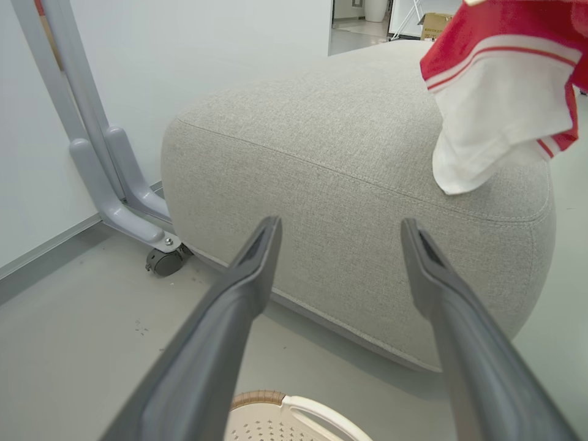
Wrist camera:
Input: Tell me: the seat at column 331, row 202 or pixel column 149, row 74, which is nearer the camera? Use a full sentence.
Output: The seat at column 331, row 202 and pixel column 149, row 74 differ in depth, and the closer of them is the seat at column 331, row 202.
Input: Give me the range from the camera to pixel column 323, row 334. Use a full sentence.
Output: Pixel column 323, row 334 sits 529 millimetres from the camera.
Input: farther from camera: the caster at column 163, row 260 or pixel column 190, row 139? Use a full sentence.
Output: Comparing the caster at column 163, row 260 with pixel column 190, row 139, the object at greater depth is the caster at column 163, row 260.
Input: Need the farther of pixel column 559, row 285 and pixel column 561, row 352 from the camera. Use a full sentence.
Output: When pixel column 559, row 285 and pixel column 561, row 352 are compared by camera distance, the farther is pixel column 559, row 285.
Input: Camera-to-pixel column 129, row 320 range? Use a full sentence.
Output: Measured from the camera, pixel column 129, row 320 is 559 millimetres away.
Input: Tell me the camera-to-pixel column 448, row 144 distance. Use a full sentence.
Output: Looking through the camera, pixel column 448, row 144 is about 272 millimetres away.
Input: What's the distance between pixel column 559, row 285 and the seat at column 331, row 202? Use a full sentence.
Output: distance from pixel column 559, row 285 to the seat at column 331, row 202 is roughly 635 millimetres
